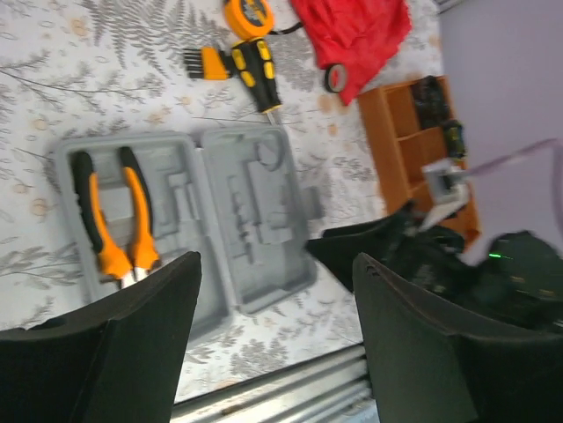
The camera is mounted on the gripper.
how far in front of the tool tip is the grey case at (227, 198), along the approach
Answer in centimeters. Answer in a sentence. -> The fingertips would draw even with the grey case after a forward move of 17.4 centimeters.
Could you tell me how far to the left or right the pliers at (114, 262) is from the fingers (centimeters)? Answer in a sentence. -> The lateral offset of the pliers at (114, 262) from the gripper fingertips is 13.4 centimeters left.
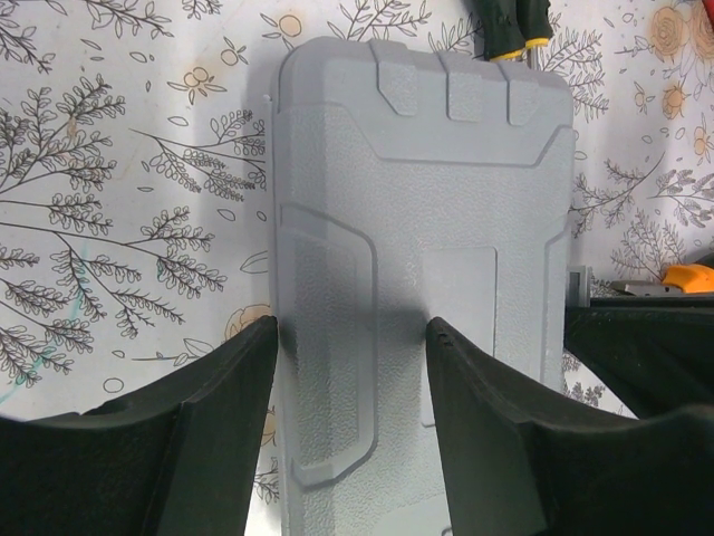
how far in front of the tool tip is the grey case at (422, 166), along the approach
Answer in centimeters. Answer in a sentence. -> The fingertips would draw even with the grey case after a forward move of 3.5 centimeters.
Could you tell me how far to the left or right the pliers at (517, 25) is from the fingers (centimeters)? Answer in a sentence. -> The lateral offset of the pliers at (517, 25) from the gripper fingertips is 7.4 centimeters right.
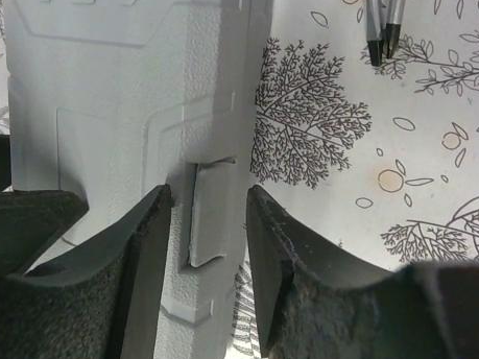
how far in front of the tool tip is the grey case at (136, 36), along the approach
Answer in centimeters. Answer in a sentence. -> The fingertips would draw even with the grey case after a forward move of 4.2 centimeters.
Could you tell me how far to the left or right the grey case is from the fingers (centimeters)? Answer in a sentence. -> The lateral offset of the grey case from the gripper fingertips is 2.6 centimeters left.
